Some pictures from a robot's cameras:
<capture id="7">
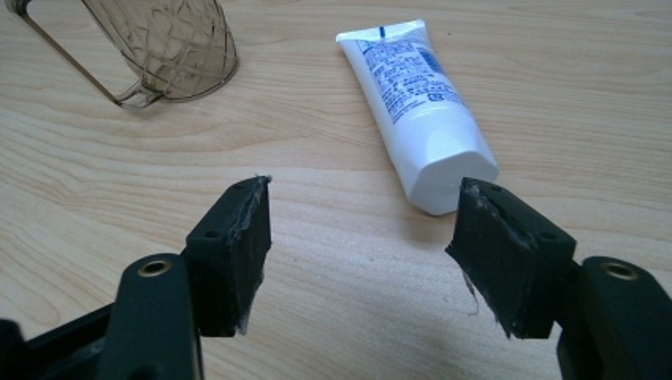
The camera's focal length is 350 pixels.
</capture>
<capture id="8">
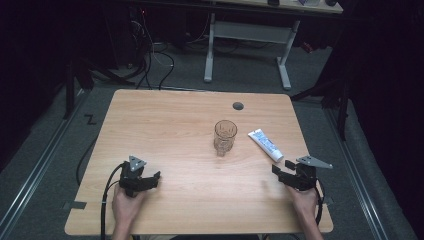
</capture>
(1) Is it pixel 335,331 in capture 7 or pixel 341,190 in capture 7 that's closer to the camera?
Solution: Pixel 335,331 in capture 7.
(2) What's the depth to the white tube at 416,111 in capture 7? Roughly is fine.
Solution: 14 cm.
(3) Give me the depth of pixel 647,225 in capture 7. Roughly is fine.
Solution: 14 cm.
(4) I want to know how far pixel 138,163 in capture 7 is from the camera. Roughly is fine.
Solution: 21 cm.
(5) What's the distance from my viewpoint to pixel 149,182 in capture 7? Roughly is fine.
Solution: 20 cm.
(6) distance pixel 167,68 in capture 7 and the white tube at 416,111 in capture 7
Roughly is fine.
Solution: 16 cm.
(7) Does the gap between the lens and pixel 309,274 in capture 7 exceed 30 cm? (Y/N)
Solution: N.
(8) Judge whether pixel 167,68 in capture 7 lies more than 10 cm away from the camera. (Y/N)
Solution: Y.
